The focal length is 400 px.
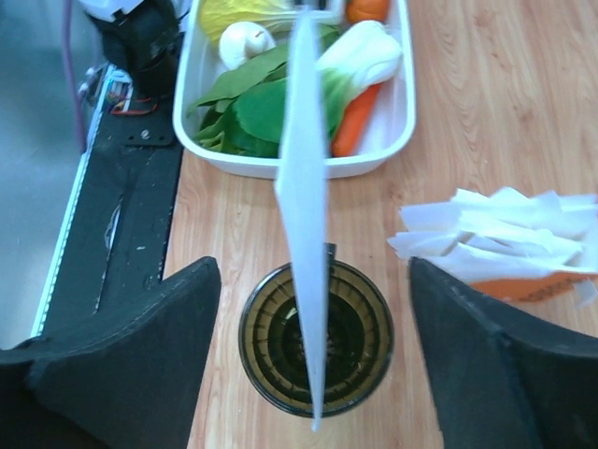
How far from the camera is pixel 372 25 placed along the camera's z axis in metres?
0.531

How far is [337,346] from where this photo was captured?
324mm

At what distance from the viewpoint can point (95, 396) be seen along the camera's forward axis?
5.9 cm

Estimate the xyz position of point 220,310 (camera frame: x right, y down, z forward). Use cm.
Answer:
(-2.4, 2.7, 12.7)

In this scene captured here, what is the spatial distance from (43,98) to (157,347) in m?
0.623

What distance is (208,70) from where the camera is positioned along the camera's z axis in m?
0.541

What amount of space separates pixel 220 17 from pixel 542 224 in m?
0.455

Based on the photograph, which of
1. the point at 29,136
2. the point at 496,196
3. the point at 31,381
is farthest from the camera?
the point at 29,136

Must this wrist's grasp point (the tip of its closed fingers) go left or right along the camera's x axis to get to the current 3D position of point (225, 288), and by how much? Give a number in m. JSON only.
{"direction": "left", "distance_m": 0.025}

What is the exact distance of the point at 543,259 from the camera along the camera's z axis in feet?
1.123

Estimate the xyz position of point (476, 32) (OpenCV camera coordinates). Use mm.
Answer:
(273, -294, 595)

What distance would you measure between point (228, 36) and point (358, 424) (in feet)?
1.604

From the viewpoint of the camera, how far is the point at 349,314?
31.1 cm

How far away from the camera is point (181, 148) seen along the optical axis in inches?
20.99

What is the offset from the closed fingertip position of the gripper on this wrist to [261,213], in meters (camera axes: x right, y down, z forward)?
(-0.047, -0.030, 0.345)

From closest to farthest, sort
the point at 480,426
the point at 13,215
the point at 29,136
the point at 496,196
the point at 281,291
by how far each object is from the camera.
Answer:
the point at 480,426 → the point at 281,291 → the point at 496,196 → the point at 13,215 → the point at 29,136

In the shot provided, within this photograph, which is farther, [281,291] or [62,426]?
[281,291]

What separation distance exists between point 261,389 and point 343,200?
28.7 cm

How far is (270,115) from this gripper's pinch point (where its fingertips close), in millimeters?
305

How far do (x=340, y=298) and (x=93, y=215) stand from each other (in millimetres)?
344

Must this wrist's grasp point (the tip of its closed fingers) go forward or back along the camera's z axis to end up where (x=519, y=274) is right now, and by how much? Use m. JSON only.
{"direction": "forward", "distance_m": 0.202}

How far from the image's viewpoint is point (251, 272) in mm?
468

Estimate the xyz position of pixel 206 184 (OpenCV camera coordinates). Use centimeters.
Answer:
(-11.7, -5.0, 51.3)

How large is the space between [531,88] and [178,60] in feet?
1.609

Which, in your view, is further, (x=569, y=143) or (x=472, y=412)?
(x=569, y=143)

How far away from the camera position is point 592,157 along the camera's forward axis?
0.506 metres
